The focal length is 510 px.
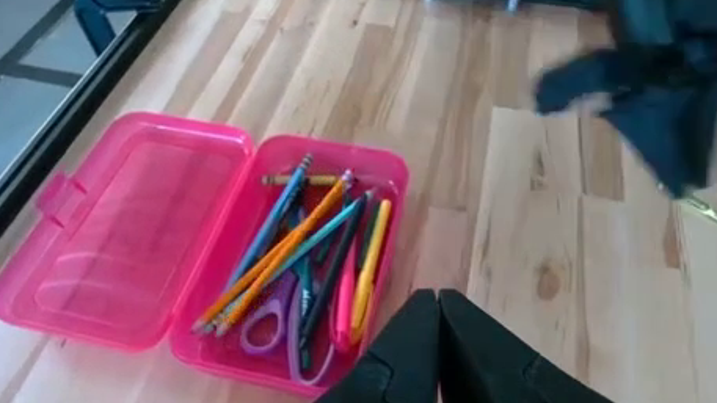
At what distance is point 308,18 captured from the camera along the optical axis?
0.661 m

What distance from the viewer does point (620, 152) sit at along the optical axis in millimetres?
504

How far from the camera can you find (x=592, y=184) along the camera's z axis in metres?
0.481

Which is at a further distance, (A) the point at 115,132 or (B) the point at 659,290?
(A) the point at 115,132

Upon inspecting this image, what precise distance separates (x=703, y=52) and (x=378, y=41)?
385mm

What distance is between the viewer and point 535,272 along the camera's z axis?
427 millimetres

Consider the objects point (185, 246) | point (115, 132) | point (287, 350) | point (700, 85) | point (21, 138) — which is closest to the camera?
point (700, 85)

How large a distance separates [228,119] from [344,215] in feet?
0.610

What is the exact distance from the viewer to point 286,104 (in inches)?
22.30

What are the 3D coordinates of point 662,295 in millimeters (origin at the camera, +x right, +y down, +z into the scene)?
(257, 79, 406)

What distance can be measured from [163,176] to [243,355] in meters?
0.211

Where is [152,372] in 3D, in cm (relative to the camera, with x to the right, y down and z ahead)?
(-15.7, 13.1, 39.3)

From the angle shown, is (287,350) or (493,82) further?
(493,82)

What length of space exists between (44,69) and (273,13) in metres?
1.761

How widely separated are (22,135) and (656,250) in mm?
1995

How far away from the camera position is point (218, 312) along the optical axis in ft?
1.347

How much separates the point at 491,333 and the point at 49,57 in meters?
2.411

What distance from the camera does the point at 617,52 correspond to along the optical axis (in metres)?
0.328

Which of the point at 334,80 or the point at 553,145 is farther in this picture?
the point at 334,80

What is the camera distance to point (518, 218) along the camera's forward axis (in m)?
0.460

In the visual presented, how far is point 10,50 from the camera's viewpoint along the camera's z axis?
82.97 inches

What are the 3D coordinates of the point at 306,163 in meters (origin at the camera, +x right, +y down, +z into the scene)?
(-0.048, -0.035, 0.491)

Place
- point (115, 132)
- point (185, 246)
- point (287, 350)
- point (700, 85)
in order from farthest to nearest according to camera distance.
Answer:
point (115, 132), point (185, 246), point (287, 350), point (700, 85)
